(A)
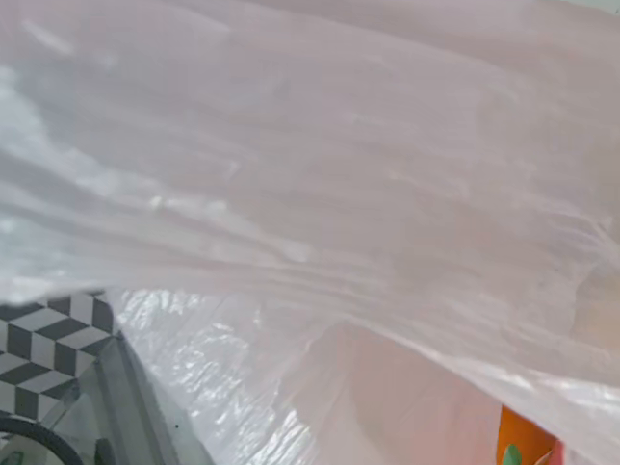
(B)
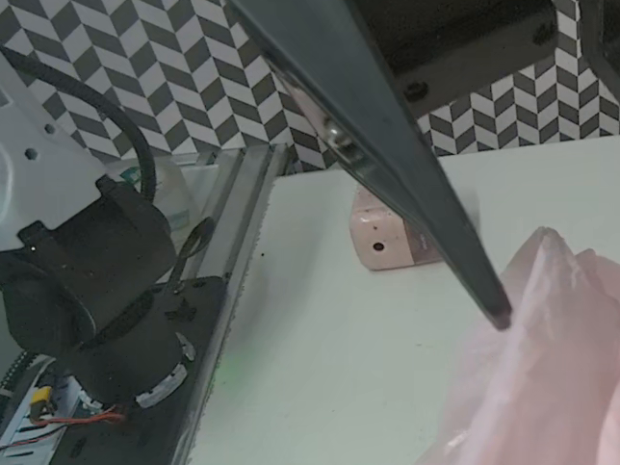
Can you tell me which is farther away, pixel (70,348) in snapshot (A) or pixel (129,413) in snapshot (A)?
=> pixel (70,348) in snapshot (A)
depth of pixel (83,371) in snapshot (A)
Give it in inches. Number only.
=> 31.3
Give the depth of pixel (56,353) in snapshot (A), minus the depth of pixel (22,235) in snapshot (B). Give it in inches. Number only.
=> 13.0
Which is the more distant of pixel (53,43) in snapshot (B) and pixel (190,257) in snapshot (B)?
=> pixel (53,43) in snapshot (B)
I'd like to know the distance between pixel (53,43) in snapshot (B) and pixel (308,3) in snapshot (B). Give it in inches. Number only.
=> 27.3
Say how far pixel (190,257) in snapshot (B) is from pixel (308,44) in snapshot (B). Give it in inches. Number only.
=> 21.1
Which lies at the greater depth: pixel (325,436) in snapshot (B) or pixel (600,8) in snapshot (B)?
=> pixel (325,436) in snapshot (B)
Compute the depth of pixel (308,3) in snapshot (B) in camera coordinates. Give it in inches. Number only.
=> 5.3
